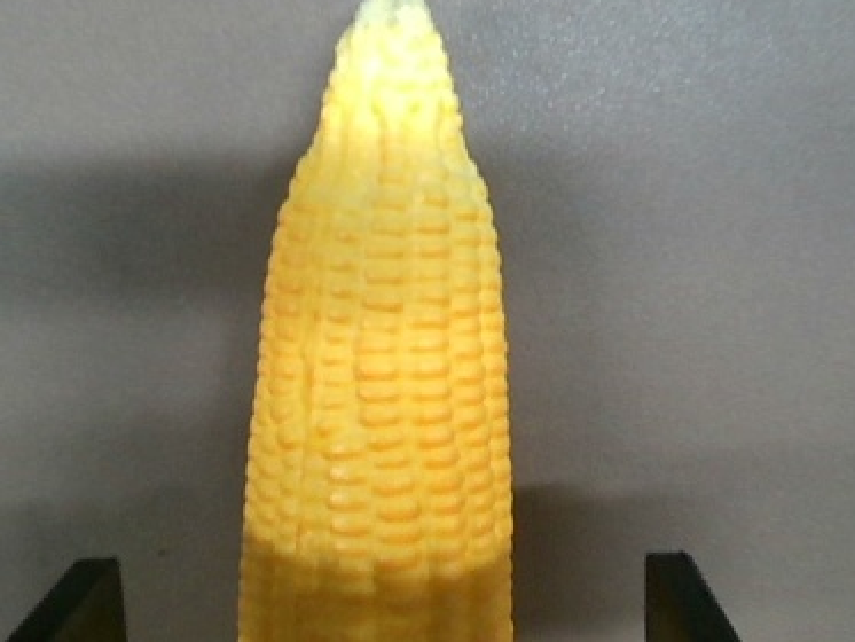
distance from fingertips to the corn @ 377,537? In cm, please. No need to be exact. About 3cm from the corn @ 377,537.
